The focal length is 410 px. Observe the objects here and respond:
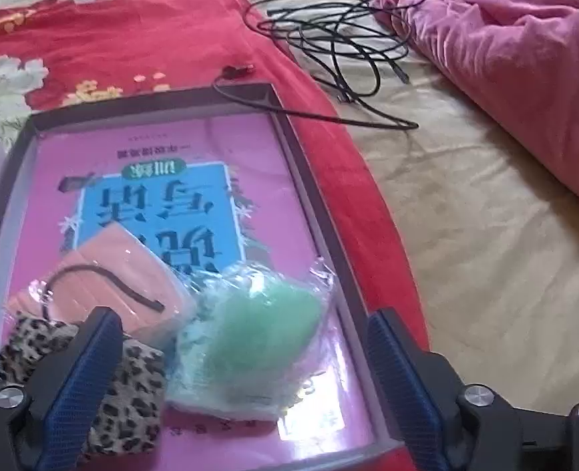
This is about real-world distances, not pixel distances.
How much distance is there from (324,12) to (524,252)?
1.541ft

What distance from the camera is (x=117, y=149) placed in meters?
0.317

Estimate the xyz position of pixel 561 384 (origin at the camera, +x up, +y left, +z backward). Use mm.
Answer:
(-104, -187, -224)

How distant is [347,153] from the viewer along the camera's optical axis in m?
0.321

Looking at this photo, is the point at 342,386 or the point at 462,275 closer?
the point at 342,386

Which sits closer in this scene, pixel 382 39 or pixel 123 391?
pixel 123 391

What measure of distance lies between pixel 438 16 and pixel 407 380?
0.486 metres

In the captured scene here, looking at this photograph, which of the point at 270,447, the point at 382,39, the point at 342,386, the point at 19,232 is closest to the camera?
the point at 270,447

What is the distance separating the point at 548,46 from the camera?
28.8 centimetres

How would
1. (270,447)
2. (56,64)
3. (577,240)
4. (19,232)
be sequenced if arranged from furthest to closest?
(56,64) > (577,240) > (19,232) > (270,447)

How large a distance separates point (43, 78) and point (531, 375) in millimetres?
553

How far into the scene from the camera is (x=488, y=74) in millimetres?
357

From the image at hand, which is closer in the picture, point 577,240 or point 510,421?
point 510,421

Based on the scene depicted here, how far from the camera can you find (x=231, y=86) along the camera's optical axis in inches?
13.38

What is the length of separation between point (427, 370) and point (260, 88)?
308 millimetres

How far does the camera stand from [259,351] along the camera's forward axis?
16.9 centimetres

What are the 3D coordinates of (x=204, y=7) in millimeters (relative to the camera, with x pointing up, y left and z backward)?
(338, 122, -537)

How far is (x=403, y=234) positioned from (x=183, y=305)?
6.52 inches

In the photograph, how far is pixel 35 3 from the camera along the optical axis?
1.845 ft

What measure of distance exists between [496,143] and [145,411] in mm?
391

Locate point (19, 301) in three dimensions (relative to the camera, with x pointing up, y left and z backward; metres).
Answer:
(-0.042, 0.158, -0.204)

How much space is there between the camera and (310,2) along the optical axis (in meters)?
0.602

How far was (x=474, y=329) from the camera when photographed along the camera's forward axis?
24.8cm
